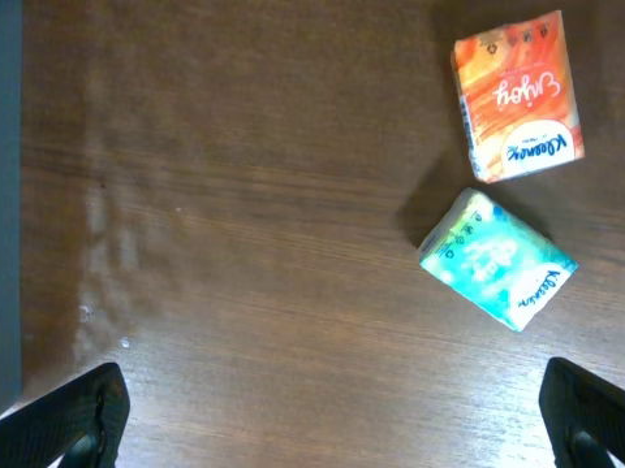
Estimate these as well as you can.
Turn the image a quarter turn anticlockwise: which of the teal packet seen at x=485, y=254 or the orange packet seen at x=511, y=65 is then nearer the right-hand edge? the teal packet
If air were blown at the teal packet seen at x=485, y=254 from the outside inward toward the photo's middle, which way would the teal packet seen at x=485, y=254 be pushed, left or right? left
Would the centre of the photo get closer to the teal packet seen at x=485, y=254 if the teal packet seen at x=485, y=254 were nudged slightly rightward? no
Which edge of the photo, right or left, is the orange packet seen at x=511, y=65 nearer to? right
